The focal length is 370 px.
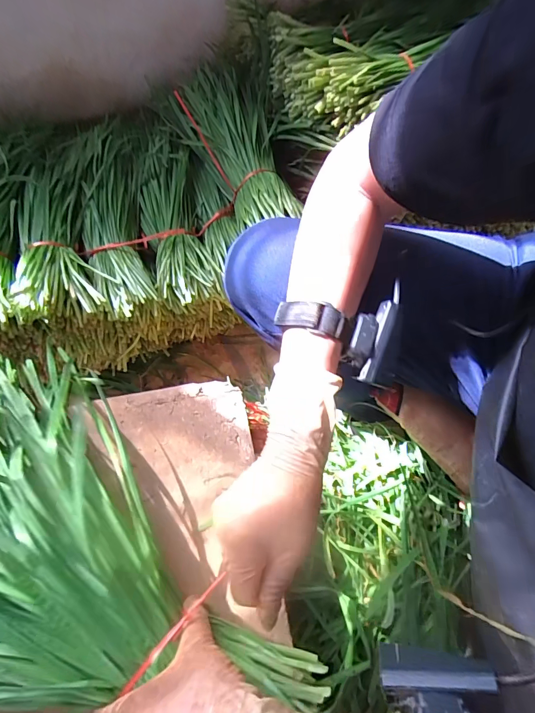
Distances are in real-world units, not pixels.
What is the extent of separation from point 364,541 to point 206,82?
849 mm

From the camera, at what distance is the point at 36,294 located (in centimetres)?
54.2

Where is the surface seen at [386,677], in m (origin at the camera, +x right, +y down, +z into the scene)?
(0.077, 0.207, 0.238)

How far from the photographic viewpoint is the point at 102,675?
275 millimetres

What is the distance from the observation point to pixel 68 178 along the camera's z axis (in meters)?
0.682

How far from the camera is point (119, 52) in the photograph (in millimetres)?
889

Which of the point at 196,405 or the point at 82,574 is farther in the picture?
the point at 196,405

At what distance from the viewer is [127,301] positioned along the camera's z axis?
59.1 cm

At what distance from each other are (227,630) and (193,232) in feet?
1.964

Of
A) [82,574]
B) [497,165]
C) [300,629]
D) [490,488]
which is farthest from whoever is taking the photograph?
[300,629]

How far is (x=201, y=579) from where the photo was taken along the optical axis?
1.207 feet

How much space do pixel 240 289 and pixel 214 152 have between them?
41.4 cm

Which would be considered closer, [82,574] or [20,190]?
[82,574]

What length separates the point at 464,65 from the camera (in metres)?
0.212

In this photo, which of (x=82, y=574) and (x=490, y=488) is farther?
(x=490, y=488)

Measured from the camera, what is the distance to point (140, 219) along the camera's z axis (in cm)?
69.3

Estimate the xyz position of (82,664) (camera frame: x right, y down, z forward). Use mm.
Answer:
(-138, 230, 275)

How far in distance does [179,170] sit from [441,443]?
64.2 centimetres

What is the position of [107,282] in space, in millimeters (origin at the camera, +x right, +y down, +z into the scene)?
(-258, -120, 596)

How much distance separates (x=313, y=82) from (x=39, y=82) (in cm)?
61.0

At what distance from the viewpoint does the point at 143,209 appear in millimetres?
693

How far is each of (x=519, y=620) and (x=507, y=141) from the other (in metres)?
0.395

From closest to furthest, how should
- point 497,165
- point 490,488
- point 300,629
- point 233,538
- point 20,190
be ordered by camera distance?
point 497,165
point 233,538
point 490,488
point 300,629
point 20,190
